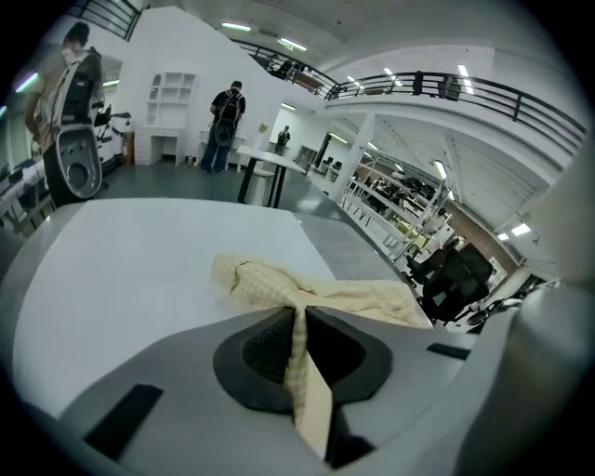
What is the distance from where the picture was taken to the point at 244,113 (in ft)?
7.888

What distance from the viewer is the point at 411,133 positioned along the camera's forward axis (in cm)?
262.3

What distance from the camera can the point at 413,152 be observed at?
3.579m

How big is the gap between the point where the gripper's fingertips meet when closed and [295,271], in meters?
0.202

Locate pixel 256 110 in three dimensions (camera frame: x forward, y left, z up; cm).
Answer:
(244.7, 95.5, 284.7)

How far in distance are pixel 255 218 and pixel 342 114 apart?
16.771 feet

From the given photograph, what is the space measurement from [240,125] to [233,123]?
75.5 cm

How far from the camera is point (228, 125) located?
194.2 cm

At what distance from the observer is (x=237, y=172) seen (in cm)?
285.3

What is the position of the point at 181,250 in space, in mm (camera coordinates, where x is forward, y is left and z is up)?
(238, 238, -28)

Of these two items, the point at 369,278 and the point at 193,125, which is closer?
the point at 369,278

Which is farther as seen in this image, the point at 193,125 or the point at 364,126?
the point at 364,126

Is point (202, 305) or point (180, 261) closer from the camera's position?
point (202, 305)

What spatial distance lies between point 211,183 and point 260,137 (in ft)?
4.048

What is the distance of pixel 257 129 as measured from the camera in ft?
9.009

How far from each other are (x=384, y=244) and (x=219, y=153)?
4.197 m

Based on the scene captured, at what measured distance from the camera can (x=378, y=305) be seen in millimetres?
272

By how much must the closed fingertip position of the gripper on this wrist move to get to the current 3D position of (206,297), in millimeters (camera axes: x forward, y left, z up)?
(86, 158, -45)

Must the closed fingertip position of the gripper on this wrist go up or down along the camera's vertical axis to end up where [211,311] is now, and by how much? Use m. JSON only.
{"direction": "down", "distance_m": 0.063}

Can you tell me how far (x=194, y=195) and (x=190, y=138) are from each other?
1.814 m

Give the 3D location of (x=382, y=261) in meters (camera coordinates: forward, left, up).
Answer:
(0.495, -0.325, -0.097)

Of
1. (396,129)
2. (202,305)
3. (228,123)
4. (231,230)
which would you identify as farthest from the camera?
(396,129)

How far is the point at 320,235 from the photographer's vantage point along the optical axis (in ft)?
1.530

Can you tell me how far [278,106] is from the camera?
2.577 meters

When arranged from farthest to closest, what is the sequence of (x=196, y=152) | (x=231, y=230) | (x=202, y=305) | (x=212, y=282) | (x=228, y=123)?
(x=196, y=152) > (x=228, y=123) > (x=231, y=230) > (x=212, y=282) > (x=202, y=305)

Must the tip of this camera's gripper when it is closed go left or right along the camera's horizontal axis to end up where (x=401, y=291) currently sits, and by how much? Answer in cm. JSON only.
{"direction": "right", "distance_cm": 25.0}

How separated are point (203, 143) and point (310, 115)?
15.312 feet
